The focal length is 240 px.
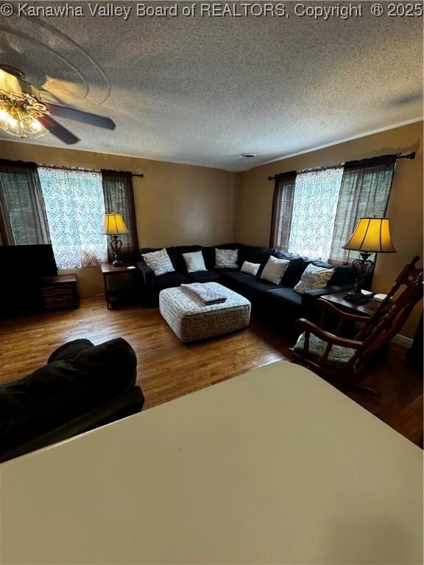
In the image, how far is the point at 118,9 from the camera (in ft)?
3.77

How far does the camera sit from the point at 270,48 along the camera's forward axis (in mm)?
1386

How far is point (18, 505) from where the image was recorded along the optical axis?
1.53 ft

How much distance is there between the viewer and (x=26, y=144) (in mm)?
3213

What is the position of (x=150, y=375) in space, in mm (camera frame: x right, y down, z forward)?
(-567, 859, 2174)

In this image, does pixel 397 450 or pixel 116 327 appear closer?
pixel 397 450

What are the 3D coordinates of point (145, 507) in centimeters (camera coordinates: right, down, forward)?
(-13, 45, 47)

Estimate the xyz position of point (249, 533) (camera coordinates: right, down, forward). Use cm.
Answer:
(7, 46, 43)

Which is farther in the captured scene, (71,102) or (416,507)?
(71,102)

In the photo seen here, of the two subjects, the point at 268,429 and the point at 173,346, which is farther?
the point at 173,346

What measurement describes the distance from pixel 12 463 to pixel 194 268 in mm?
3753

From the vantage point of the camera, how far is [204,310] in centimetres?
267

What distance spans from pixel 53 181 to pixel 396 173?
4.39 meters

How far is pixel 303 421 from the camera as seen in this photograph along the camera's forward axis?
0.66 meters

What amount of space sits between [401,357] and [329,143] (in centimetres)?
274

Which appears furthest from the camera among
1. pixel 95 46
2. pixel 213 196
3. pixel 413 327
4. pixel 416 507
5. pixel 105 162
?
pixel 213 196

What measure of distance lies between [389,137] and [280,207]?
5.36ft

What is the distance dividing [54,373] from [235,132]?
9.51 feet

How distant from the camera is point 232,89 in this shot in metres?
1.81

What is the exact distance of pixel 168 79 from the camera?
1.69m

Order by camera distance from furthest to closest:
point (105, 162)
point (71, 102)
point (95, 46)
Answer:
1. point (105, 162)
2. point (71, 102)
3. point (95, 46)

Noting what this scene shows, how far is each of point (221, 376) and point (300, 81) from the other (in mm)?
2439

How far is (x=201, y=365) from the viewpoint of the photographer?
2322mm
